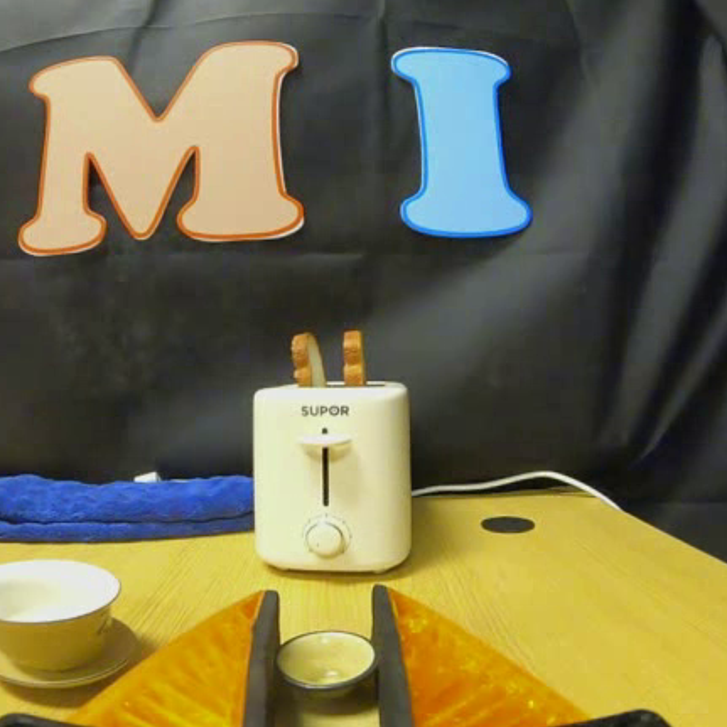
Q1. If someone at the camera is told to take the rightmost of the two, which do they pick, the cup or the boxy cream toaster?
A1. The boxy cream toaster

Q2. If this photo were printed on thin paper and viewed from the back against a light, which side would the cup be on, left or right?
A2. Right

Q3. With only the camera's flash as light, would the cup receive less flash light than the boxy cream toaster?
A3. No

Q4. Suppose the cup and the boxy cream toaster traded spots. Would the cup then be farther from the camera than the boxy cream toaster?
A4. Yes

